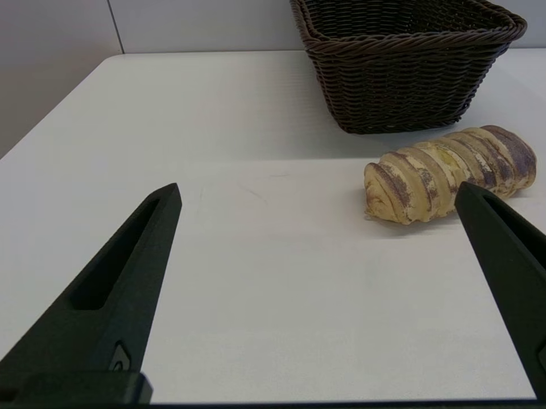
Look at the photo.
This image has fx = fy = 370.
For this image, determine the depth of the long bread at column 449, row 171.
Roughly 26.8 centimetres
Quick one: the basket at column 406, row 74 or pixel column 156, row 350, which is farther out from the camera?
The basket at column 406, row 74
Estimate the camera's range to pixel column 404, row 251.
Roughly 26.0 centimetres
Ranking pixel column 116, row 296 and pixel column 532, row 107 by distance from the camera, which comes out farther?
Pixel column 532, row 107
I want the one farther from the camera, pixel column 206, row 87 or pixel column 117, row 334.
Pixel column 206, row 87
